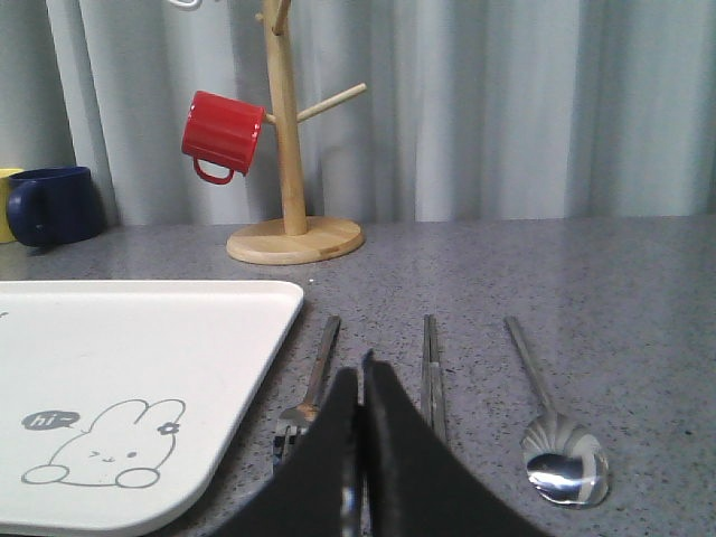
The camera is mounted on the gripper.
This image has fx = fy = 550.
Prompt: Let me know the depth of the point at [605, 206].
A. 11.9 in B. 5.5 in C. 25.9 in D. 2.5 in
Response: C.

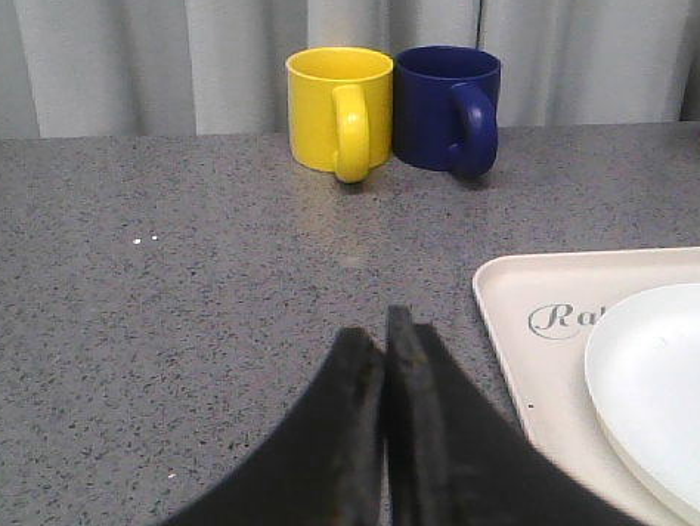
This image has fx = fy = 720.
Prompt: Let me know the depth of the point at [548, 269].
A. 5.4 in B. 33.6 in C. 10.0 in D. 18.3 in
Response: D.

